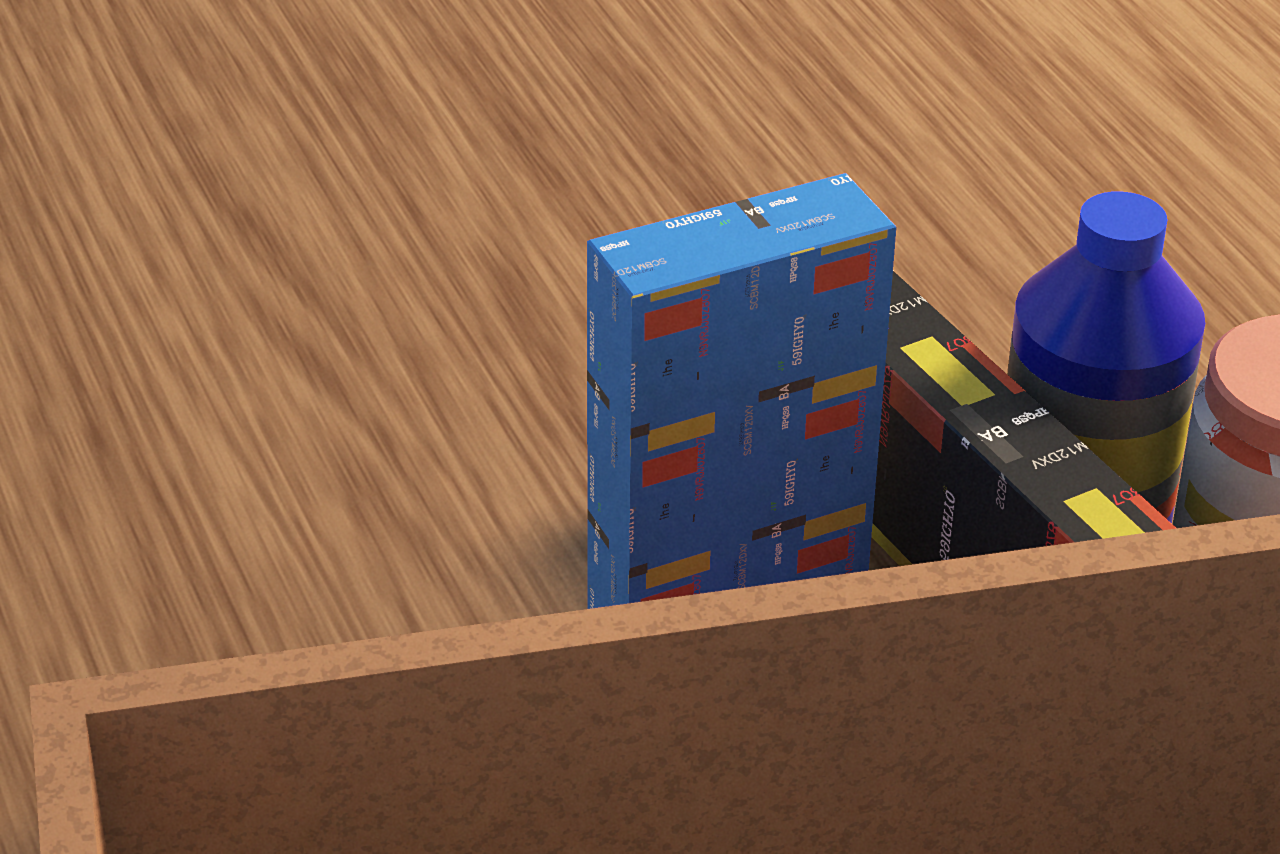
- Distance between the box at 736,394 and the surface at 577,428 please
Answer in a sentence.
- From the box at 736,394 to the surface at 577,428 it is 18 cm.
- Distance between the bottle at 1115,344 and the surface at 355,645 please
Answer in a sentence.
- Taking depth into account, the bottle at 1115,344 and the surface at 355,645 are 34 cm apart.
- In terms of distance to the camera, which is greater: the surface at 557,74 or the box at 736,394? Answer in a sentence.
- When the surface at 557,74 and the box at 736,394 are compared by camera distance, the farther is the surface at 557,74.
- At what distance from the camera does the surface at 976,643 appear? Answer in a sentence.
- From the lens, the surface at 976,643 is about 80 cm away.
- What's the depth of the bottle at 1115,344 in this frame? Answer in a sentence.
- In this image, the depth of the bottle at 1115,344 is roughly 98 cm.
- Compared with the surface at 355,645, is the surface at 573,418 closer to the camera?
- no
- Out of the surface at 619,814 and the surface at 577,428, which one is the farther away? Answer in a sentence.
- Given the surface at 619,814 and the surface at 577,428, the farther one from the lens is the surface at 577,428.
